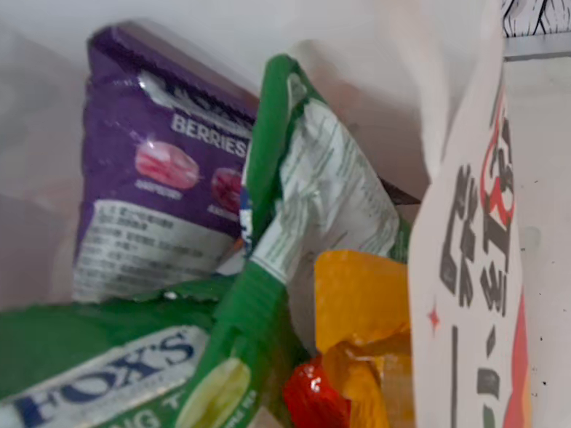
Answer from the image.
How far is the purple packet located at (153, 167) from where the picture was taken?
155 millimetres
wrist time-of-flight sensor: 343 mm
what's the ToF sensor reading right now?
343 mm
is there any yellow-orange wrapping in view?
yes, near the bottom
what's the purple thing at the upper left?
a bag of berry-flavoured sweets
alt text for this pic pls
Colourful snack packets in a white container
